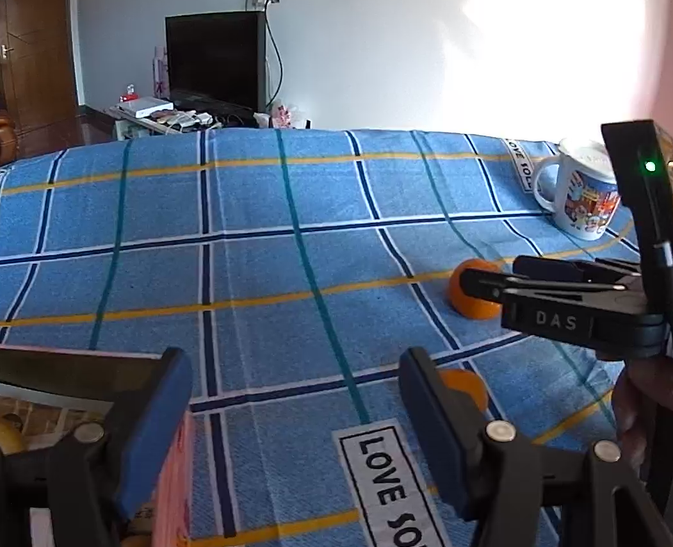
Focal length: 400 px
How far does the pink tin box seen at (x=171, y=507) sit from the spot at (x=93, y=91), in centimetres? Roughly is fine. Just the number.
422
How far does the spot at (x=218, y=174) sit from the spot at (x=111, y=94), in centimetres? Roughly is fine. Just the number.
341
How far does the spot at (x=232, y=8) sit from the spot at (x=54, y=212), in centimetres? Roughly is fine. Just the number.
175
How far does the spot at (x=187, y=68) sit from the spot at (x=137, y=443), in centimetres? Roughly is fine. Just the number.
203
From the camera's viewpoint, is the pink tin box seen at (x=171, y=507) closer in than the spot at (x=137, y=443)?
Nope.
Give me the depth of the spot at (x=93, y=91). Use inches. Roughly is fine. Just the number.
121
